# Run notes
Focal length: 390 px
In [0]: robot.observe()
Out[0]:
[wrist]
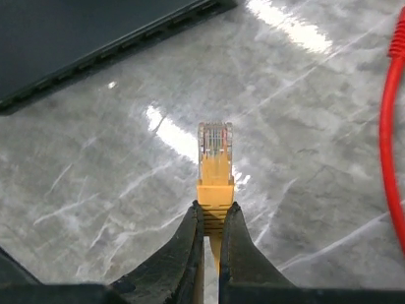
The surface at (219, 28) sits 200 mm from the camera.
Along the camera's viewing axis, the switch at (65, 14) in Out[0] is 201 mm out.
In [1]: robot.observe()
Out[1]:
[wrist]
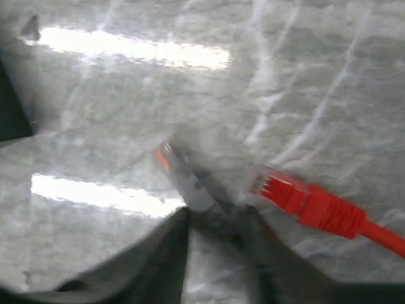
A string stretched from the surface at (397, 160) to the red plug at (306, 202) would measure 36 mm.
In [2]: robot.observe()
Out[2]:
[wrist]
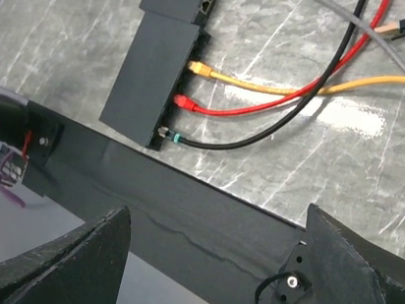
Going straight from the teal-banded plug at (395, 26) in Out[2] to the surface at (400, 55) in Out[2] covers 27 mm.
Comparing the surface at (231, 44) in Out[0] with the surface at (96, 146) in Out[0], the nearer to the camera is the surface at (231, 44) in Out[0].
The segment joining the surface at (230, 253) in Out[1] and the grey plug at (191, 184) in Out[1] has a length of 33 mm.
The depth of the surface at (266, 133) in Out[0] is 195 mm.
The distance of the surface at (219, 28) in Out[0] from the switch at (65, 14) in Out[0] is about 78 mm.
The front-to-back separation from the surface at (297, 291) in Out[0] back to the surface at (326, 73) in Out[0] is 150 mm.
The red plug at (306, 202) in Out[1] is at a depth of 136 mm.
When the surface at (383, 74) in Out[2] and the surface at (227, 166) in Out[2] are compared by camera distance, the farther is the surface at (227, 166) in Out[2].
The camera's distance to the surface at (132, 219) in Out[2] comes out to 492 mm.
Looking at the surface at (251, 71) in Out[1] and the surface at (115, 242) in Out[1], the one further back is the surface at (115, 242) in Out[1].
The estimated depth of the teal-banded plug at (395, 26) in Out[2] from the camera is 344 mm.
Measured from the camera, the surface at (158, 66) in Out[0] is 213 mm away.
